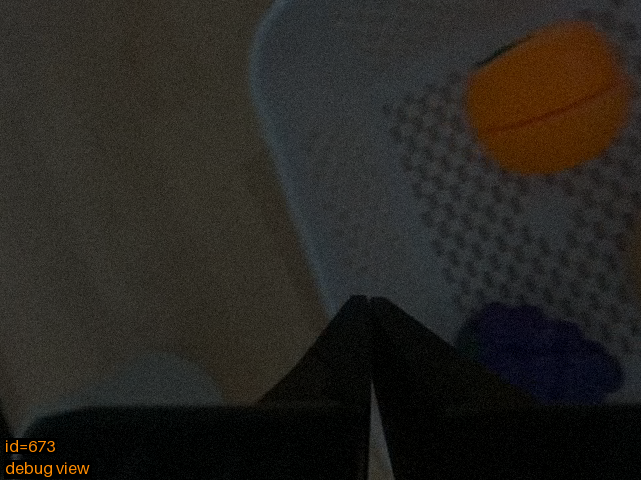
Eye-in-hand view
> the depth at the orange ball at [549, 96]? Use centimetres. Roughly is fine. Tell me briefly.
It's about 13 centimeters away.
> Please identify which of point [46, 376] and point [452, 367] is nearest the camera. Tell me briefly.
Point [452, 367].
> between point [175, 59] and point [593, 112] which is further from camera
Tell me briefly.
That would be point [175, 59].
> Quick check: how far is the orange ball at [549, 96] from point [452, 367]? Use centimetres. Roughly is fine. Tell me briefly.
They're about 10 centimeters apart.
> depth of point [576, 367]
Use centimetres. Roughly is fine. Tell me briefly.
Looks like 14 centimeters.
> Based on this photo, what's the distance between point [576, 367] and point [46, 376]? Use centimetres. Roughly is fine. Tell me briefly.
Around 35 centimeters, point to point.
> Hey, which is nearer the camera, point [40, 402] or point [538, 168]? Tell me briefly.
I'd say point [538, 168].
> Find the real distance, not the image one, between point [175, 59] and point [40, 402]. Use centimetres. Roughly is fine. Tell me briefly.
It's about 28 centimeters.
